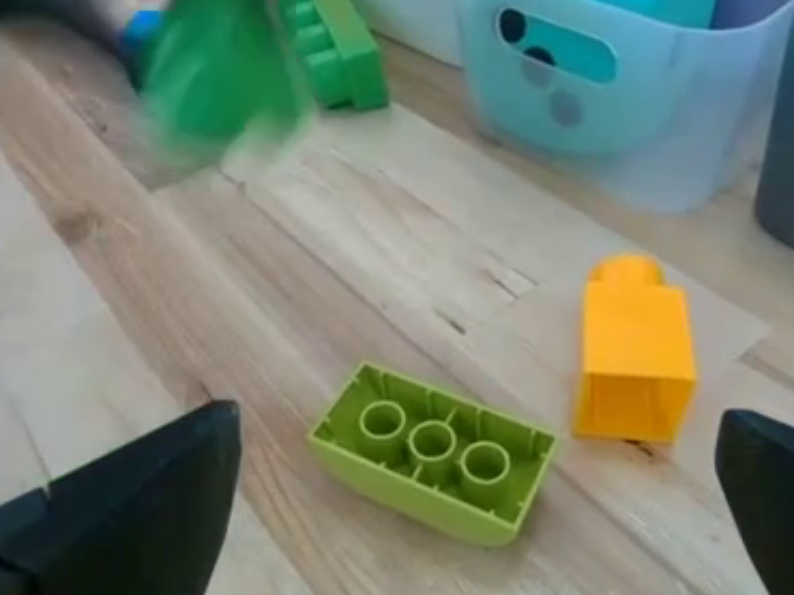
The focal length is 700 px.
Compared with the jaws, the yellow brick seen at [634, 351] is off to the right.
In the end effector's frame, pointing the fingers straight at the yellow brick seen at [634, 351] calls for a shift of 5.1 cm to the right and 2.5 cm down.
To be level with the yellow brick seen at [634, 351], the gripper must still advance 9.0 cm.
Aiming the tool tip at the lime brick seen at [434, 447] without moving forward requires 0.6 cm to the left and 5.0 cm down.
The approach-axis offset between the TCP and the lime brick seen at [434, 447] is 7.9 cm.
